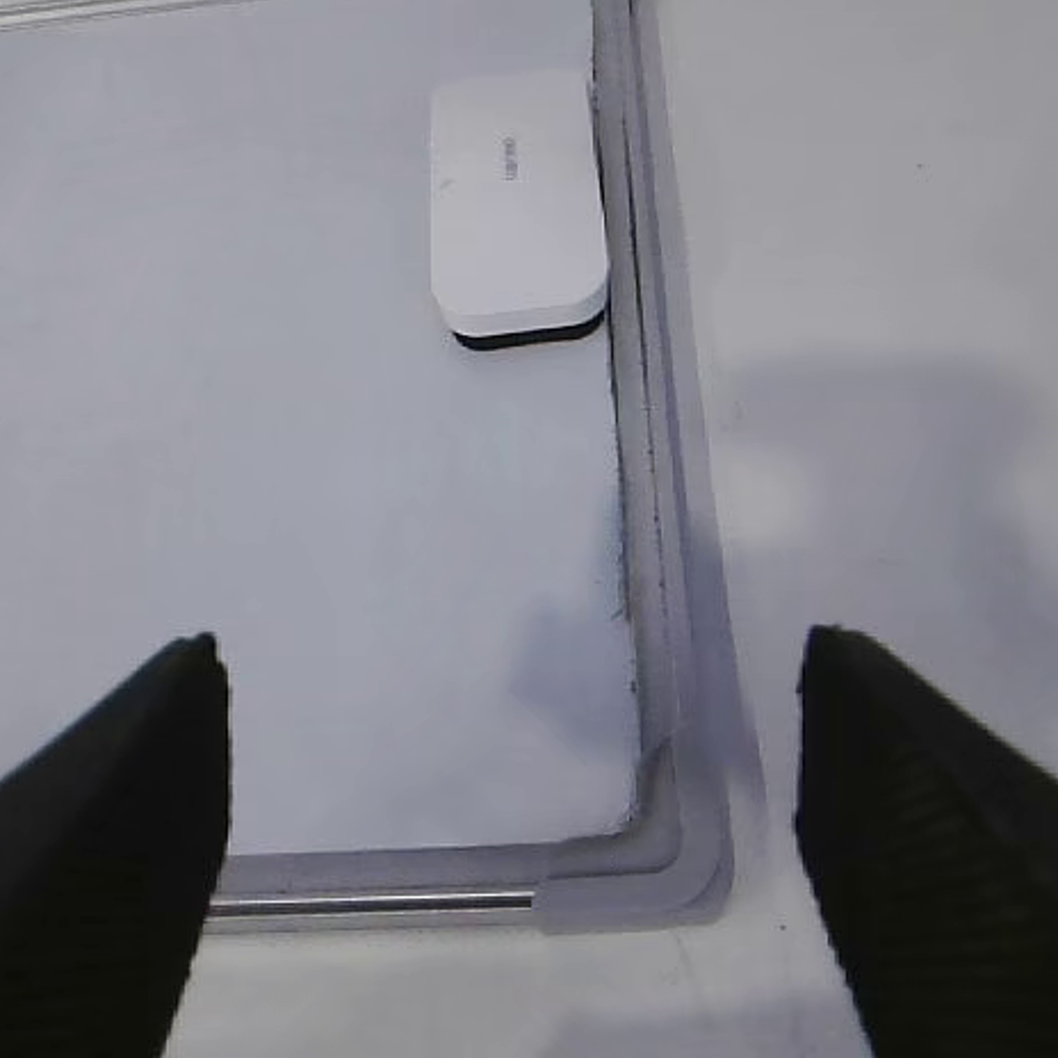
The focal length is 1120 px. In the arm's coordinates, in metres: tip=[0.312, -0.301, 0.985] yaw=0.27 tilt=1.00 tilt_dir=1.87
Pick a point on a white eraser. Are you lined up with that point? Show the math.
White eraser: at (521, 254)
Spot straight below the gripper: (534, 981)
Gap right in the image ~ 0.001 m
Gap up in the image ~ 0.228 m
Image right, in the arm's axes = (cos(yaw), sin(yaw)) = (cos(0.27), sin(0.27)) = (0.964, 0.267)
Image up, in the arm's axes = (-sin(yaw), cos(yaw)) = (-0.267, 0.964)
Move = gap right * image right + gap up * image up = 0.001 * (0.964, 0.267) + 0.228 * (-0.267, 0.964) = (-0.060, 0.220) m
Goal = tip + move = (0.312, -0.301) + (-0.060, 0.220) = (0.252, -0.081) m
Distance to move = sqrt((-0.060)**2 + 0.220**2) = 0.228 m
Lined up (within 0.02 m)? 0.228 >= 0.02, so no
